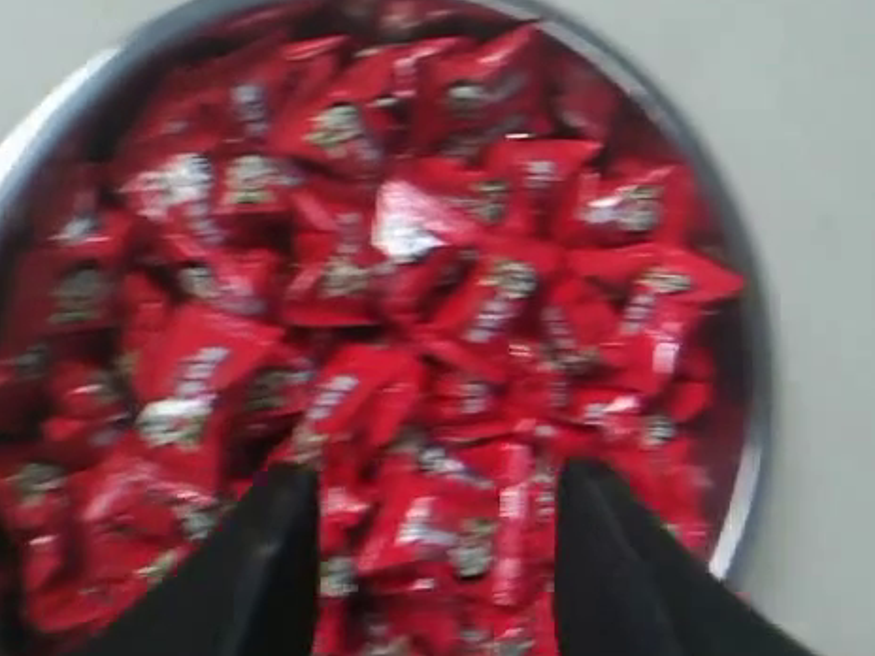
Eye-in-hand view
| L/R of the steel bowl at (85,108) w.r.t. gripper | left |
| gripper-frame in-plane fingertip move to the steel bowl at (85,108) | 9 cm left, then 3 cm up |
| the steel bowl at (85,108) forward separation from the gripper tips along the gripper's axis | 14 cm |
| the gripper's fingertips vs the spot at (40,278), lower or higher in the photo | lower |
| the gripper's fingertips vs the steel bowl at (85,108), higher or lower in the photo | lower |
